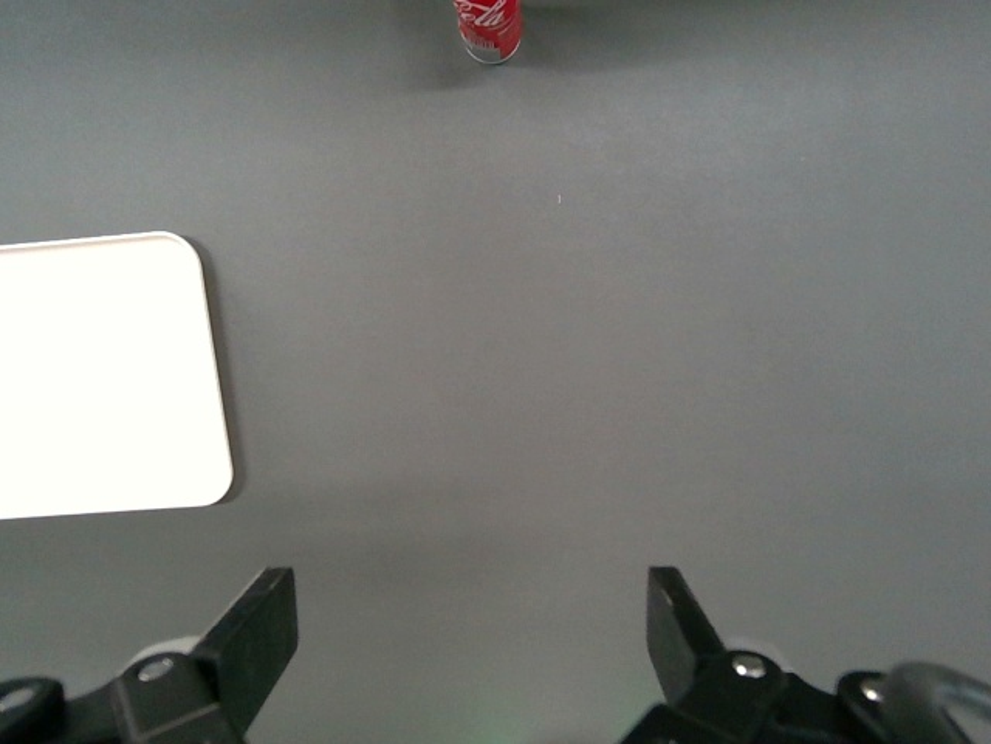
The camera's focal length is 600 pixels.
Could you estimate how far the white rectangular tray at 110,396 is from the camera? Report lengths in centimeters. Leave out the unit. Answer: 57.7
